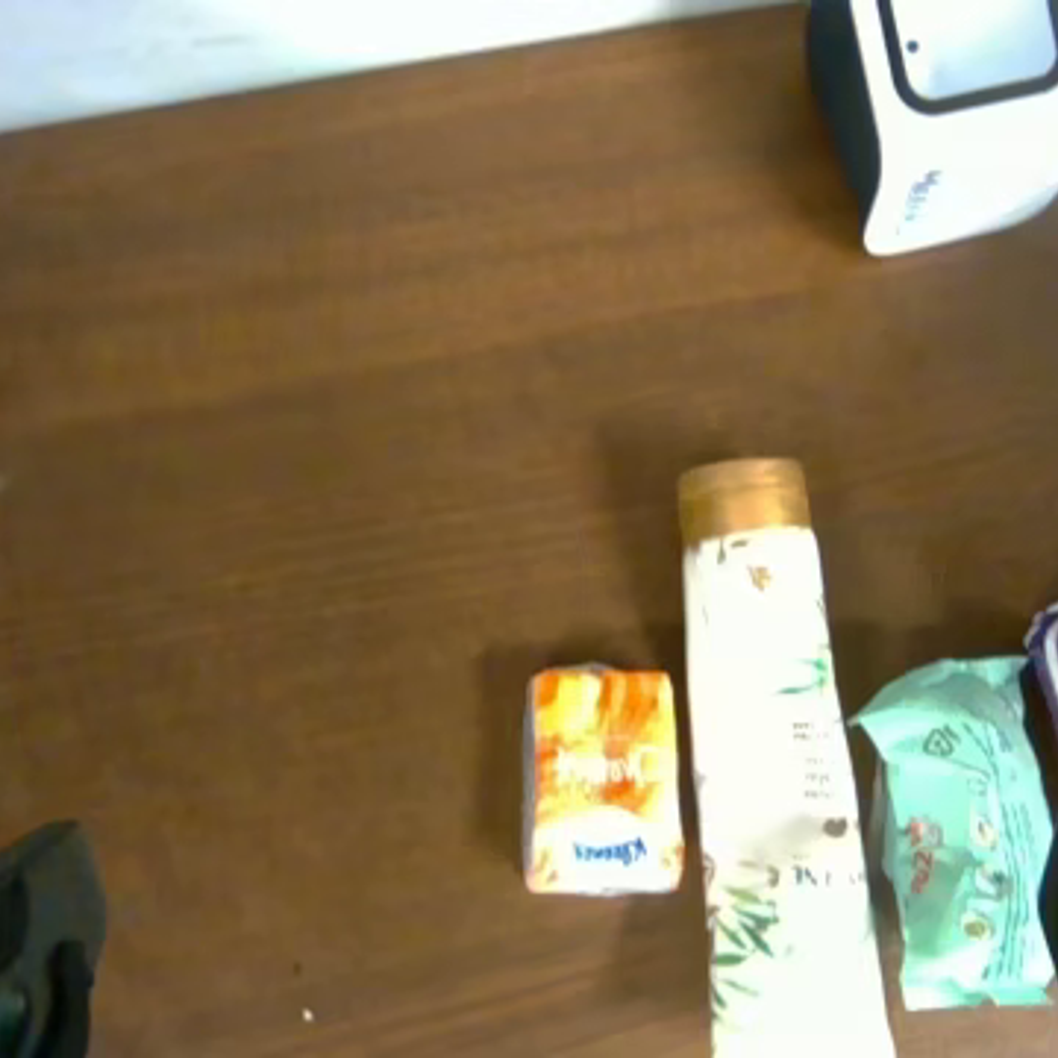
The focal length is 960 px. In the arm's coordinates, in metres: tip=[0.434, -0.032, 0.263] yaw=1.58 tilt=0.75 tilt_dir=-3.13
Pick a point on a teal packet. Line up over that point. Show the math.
Teal packet: at (959, 812)
Where the gripper would land: (576, 831)
Gap right in the picture ≈ 0.126 m
Gap up in the picture ≈ 0.007 m
Picture right, in the arm's axes = (cos(yaw), sin(yaw)) = (cos(1.58), sin(1.58)) = (-0.009, 1.000)
Picture up, in the arm's axes = (-sin(yaw), cos(yaw)) = (-1.000, -0.009)
Move = gap right × picture right + gap up × picture up = 0.126 × (-0.009, 1.000) + 0.007 × (-1.000, -0.009) = (-0.008, 0.126) m
Target = tip + move = (0.434, -0.032) + (-0.008, 0.126) = (0.426, 0.094) m
Length of the move = √((-0.008)² + 0.126²) = 0.126 m
Lined up before the move (within 0.02 m)? 0.126 ≥ 0.02, so no
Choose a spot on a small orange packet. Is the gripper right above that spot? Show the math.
Small orange packet: at (606, 841)
Where the gripper would land: (576, 831)
Gap right in the picture ≈ 0.011 m
Gap up in the picture ≈ -0.003 m
Picture right, in the arm's axes = (cos(yaw), sin(yaw)) = (cos(1.58), sin(1.58)) = (-0.009, 1.000)
Picture up, in the arm's axes = (-sin(yaw), cos(yaw)) = (-1.000, -0.009)
Move = gap right × picture right + gap up × picture up = 0.011 × (-0.009, 1.000) + (-0.003) × (-1.000, -0.009) = (0.003, 0.011) m
Target = tip + move = (0.434, -0.032) + (0.003, 0.011) = (0.437, -0.021) m
Length of the move = √(0.003² + 0.011²) = 0.011 m
Lined up (within 0.02 m)? 0.011 < 0.02, so yes
